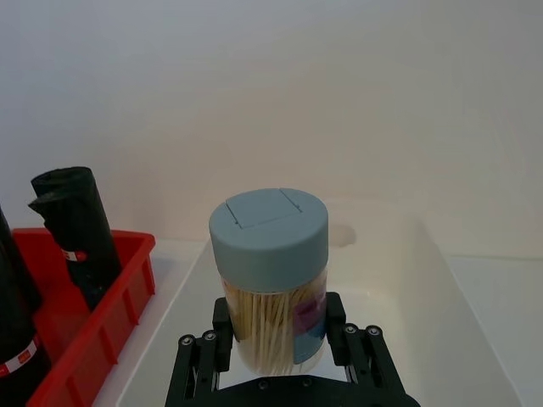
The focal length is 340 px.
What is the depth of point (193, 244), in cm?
48.7
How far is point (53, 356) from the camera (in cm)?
31.6
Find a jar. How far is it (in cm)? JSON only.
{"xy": [268, 232], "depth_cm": 11.4}
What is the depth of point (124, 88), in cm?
39.8
